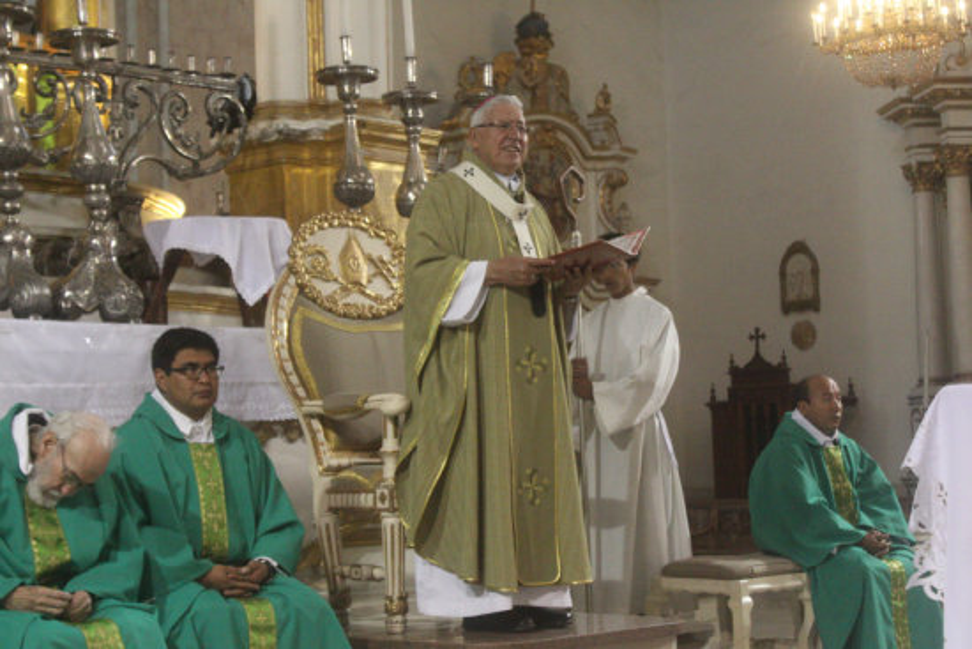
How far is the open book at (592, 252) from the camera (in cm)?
878.7
